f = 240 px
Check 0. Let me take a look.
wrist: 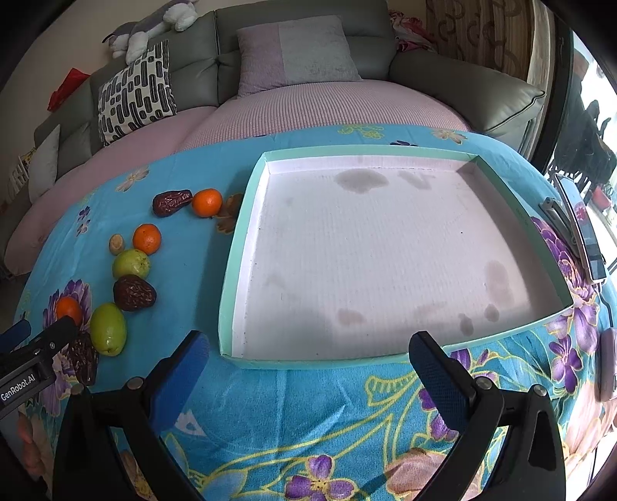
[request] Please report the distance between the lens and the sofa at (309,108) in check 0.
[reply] The sofa at (309,108) in check 0 has a depth from the camera of 43.2 cm.
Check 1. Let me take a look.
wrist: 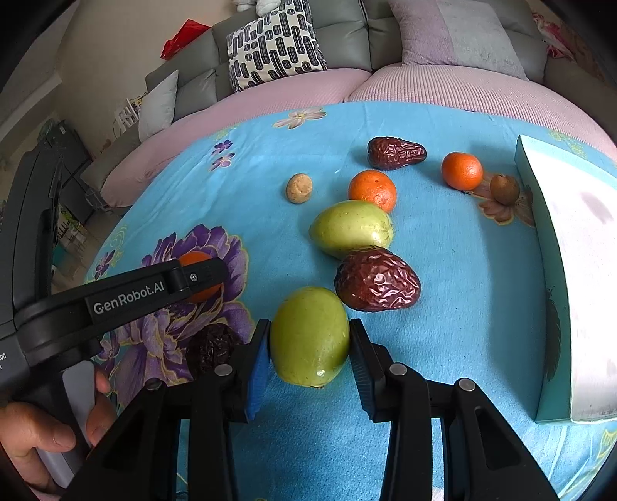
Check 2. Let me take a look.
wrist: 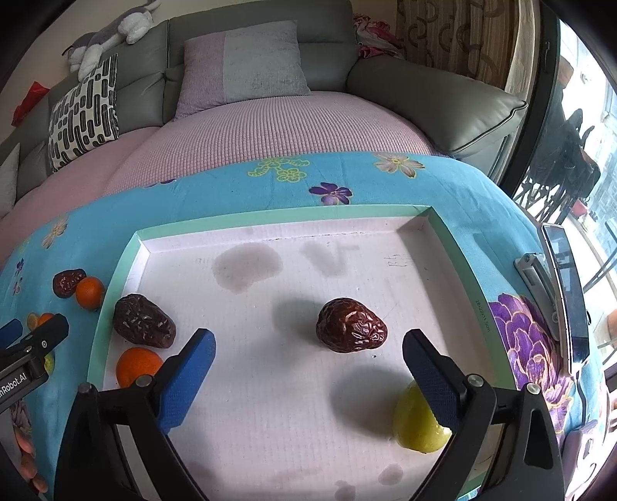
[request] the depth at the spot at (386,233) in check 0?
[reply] The camera depth at the spot at (386,233) in check 0 is 20.3 cm.
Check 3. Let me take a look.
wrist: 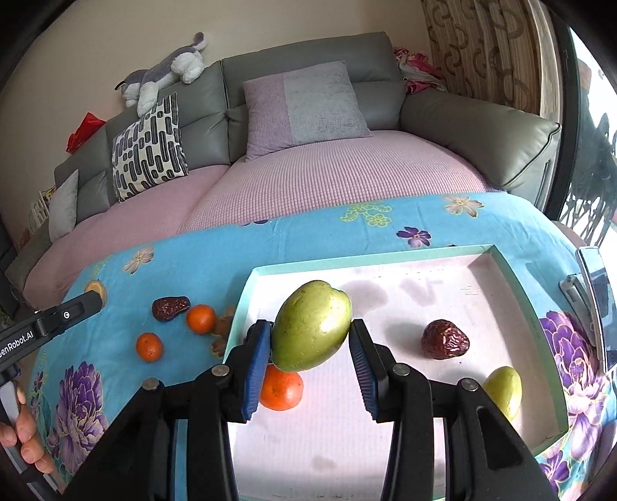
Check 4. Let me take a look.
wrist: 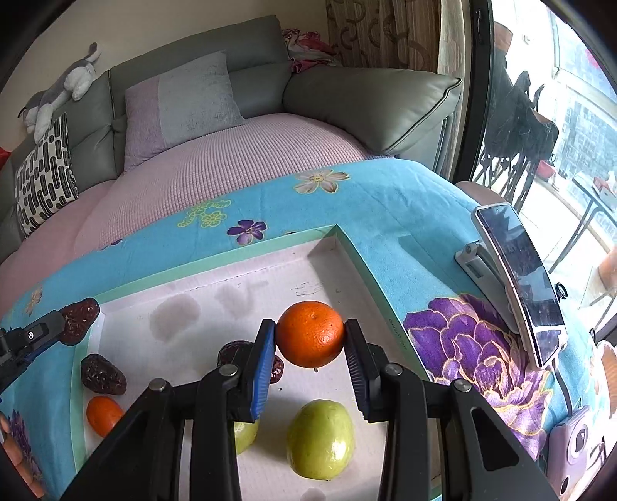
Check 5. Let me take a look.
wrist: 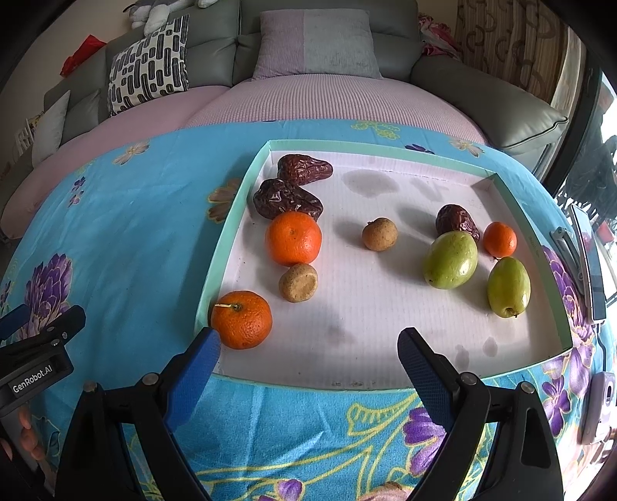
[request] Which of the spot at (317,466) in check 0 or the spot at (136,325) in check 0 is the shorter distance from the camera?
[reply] From the camera's viewpoint, the closer of the spot at (317,466) in check 0 and the spot at (136,325) in check 0 is the spot at (317,466) in check 0.
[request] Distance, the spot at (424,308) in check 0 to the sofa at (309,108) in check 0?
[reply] The direct distance between the spot at (424,308) in check 0 and the sofa at (309,108) in check 0 works out to 47.0 cm.
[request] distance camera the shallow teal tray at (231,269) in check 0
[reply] Measured from the camera, the shallow teal tray at (231,269) in check 0 is 16.4 cm away.
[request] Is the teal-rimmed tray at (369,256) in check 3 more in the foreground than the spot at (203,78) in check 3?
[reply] yep
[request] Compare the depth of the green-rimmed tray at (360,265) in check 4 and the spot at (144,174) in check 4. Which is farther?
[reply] Between the green-rimmed tray at (360,265) in check 4 and the spot at (144,174) in check 4, the greater distance from the camera belongs to the spot at (144,174) in check 4.
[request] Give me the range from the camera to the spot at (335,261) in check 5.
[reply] The spot at (335,261) in check 5 sits 17.6 cm from the camera.
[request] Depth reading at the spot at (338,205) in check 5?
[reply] In camera coordinates, the spot at (338,205) in check 5 has a depth of 21.0 cm.
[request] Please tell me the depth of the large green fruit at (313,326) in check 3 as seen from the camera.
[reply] The large green fruit at (313,326) in check 3 appears at a camera distance of 10.8 cm.
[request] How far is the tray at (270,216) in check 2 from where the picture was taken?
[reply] The tray at (270,216) in check 2 appears at a camera distance of 19.8 cm.
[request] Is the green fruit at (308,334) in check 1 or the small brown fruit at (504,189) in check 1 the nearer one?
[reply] Between the green fruit at (308,334) in check 1 and the small brown fruit at (504,189) in check 1, the lens is nearest to the green fruit.
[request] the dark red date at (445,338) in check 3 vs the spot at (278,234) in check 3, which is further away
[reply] Of the dark red date at (445,338) in check 3 and the spot at (278,234) in check 3, the more distant from the viewpoint is the spot at (278,234) in check 3.
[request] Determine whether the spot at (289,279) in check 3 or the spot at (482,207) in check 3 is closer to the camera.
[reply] The nearer to the camera, of the spot at (289,279) in check 3 and the spot at (482,207) in check 3, is the spot at (289,279) in check 3.
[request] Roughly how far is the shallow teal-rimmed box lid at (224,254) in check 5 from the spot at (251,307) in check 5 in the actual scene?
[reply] The 3D distance between the shallow teal-rimmed box lid at (224,254) in check 5 and the spot at (251,307) in check 5 comes to 4.9 cm.
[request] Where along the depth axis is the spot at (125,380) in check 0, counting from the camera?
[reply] The spot at (125,380) in check 0 appears at a camera distance of 13.9 cm.
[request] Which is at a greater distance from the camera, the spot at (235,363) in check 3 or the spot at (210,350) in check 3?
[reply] As for the spot at (235,363) in check 3 and the spot at (210,350) in check 3, the farther away is the spot at (210,350) in check 3.
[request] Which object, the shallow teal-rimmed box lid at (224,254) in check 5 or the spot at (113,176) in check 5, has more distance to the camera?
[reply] Depth comparison of the shallow teal-rimmed box lid at (224,254) in check 5 and the spot at (113,176) in check 5: the farther is the spot at (113,176) in check 5.
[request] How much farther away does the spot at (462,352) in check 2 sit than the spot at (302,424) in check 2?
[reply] Relative to the camera, the spot at (462,352) in check 2 is deeper than the spot at (302,424) in check 2 by 2.2 cm.
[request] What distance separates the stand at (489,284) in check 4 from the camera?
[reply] The stand at (489,284) in check 4 is at a depth of 18.3 cm.
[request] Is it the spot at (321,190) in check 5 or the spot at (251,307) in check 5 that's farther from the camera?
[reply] Comparing the spot at (251,307) in check 5 and the spot at (321,190) in check 5, the more distant object is the spot at (321,190) in check 5.
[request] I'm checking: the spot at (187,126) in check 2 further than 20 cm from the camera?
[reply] yep
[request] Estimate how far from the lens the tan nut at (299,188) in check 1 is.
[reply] The image puts the tan nut at (299,188) in check 1 at a depth of 19.2 cm.
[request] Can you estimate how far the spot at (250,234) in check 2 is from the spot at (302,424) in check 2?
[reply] The 3D distance between the spot at (302,424) in check 2 and the spot at (250,234) in check 2 comes to 16.0 cm.
